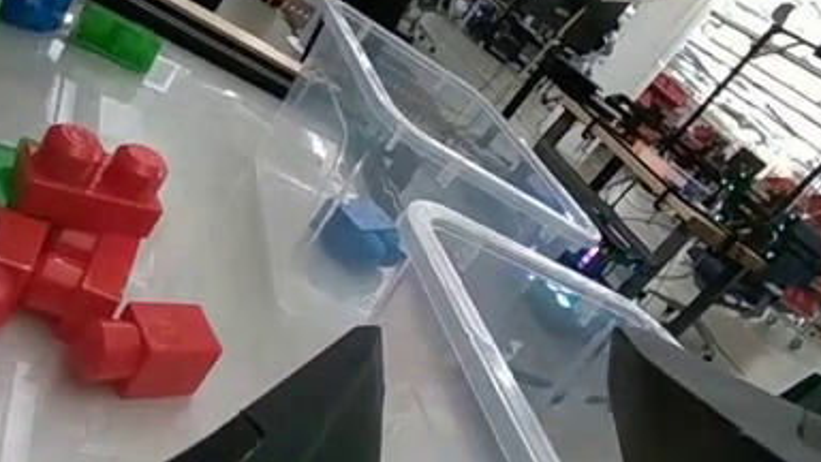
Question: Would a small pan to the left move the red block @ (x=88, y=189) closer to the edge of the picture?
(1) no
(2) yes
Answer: 1

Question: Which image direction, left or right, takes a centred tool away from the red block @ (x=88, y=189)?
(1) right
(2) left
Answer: 1

